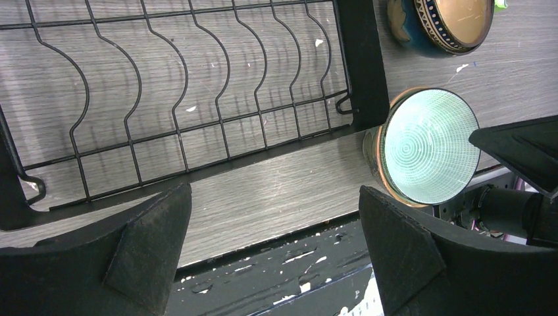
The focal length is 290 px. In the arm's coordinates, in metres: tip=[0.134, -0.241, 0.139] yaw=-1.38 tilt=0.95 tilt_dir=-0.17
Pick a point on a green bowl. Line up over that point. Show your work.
Green bowl: at (431, 145)
Going straight down, the gripper lands at: (216, 177)
Error right in the picture ≈ 0.202 m
Error up in the picture ≈ 0.030 m
Picture right, in the arm's axes = (cos(yaw), sin(yaw)) = (cos(-1.38), sin(-1.38)) = (0.190, -0.982)
Picture up, in the arm's axes = (-sin(yaw), cos(yaw)) = (0.982, 0.190)
Move = error right × picture right + error up × picture up = 0.202 × (0.190, -0.982) + 0.030 × (0.982, 0.190) = (0.068, -0.193) m
Target = tip + move = (0.134, -0.241) + (0.068, -0.193) = (0.202, -0.434) m
Distance to move = √(0.068² + (-0.193)²) = 0.205 m
Lined up before the move (within 0.02 m)? 0.205 ≥ 0.02, so no
